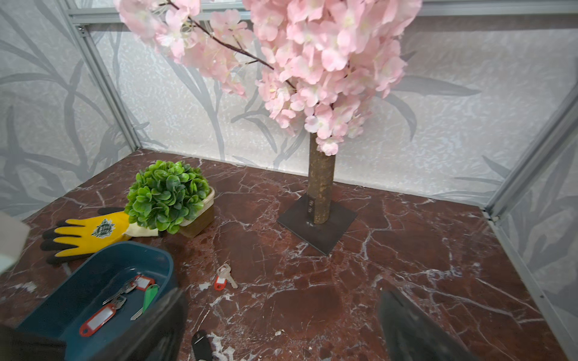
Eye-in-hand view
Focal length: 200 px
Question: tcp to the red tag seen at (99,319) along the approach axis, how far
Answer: Approx. 14.2 cm.

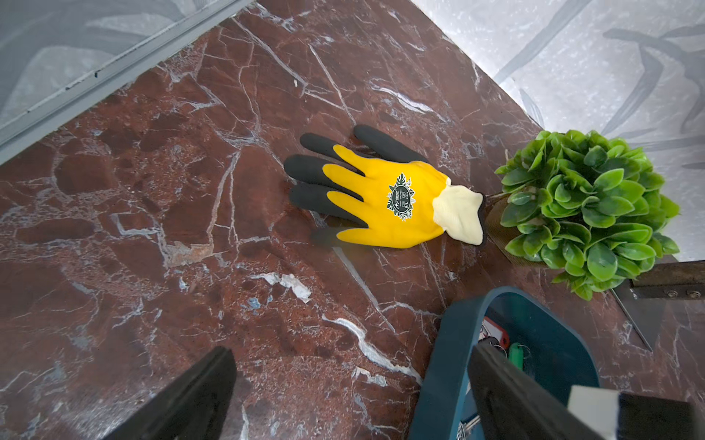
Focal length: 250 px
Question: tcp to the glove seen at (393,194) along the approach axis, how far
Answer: Approx. 18.2 cm.

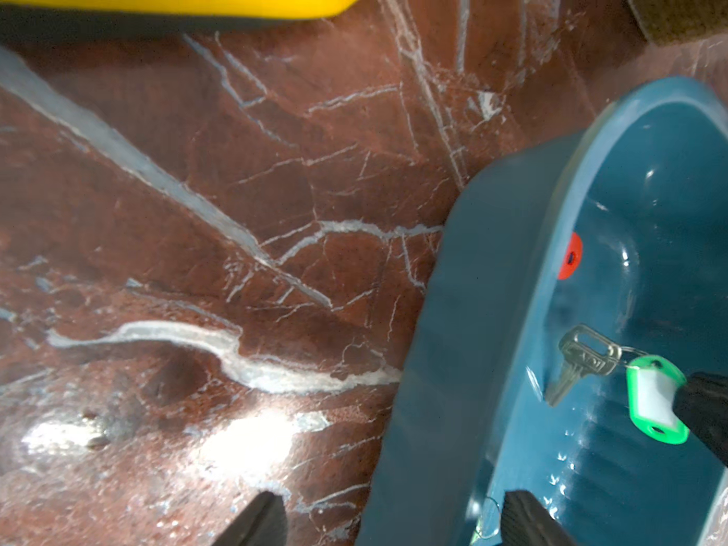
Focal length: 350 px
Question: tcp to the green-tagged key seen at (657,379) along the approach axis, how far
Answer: Approx. 5.4 cm.

